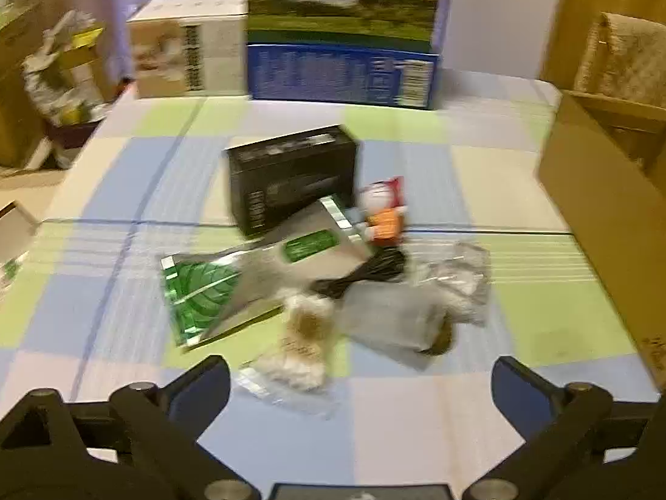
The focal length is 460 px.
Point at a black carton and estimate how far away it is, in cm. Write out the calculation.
Position in the image: (293, 177)
Edges: (229, 196), (356, 167)
Span in pixels = √((356 − 229)² + (196 − 167)²) = 130 px
True span ≈ 13.0 cm
Distance from the camera = focal length × true span / span in pixels = 460 × 13.0 / 130 = 46.0 cm
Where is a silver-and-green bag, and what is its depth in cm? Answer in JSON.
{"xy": [253, 280], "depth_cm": 36.3}
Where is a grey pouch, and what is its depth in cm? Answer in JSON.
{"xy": [393, 323], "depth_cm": 35.0}
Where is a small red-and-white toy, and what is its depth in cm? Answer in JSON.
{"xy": [384, 213], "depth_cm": 43.7}
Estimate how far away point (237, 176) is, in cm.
39.4
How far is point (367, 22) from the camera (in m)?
0.577
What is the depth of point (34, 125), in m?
1.023
